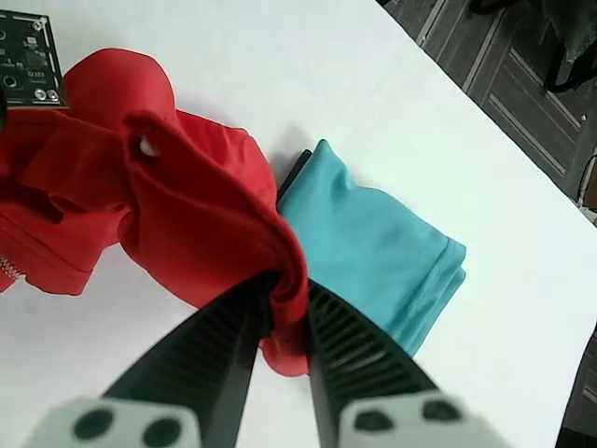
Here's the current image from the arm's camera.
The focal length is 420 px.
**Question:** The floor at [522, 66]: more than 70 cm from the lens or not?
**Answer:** Yes

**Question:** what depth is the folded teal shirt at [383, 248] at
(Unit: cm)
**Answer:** 34.3

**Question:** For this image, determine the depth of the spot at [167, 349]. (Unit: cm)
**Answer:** 9.8

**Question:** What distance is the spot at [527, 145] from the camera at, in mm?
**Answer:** 1492

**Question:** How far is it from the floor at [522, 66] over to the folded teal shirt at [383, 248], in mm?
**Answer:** 1493

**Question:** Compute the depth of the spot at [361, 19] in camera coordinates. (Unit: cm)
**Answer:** 39.1

